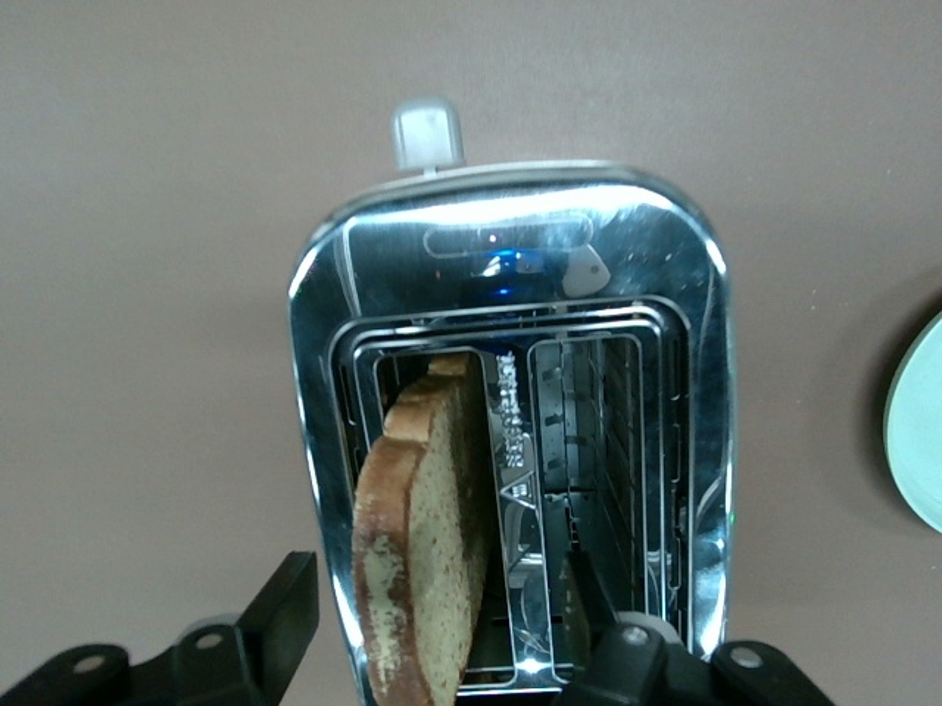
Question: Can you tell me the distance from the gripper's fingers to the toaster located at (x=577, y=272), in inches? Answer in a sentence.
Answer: The gap from the gripper tips to the toaster located at (x=577, y=272) is around 3.9 inches.

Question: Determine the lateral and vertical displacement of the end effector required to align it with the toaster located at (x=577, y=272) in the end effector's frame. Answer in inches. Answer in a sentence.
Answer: In the tool frame, pointing the fingers straight at the toaster located at (x=577, y=272) calls for a shift of 1.7 inches right and 3.5 inches up.

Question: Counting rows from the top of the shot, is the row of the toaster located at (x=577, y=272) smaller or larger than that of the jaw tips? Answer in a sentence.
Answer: The row number is smaller for the toaster located at (x=577, y=272).

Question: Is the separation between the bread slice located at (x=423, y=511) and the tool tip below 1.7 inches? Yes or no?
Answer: Yes

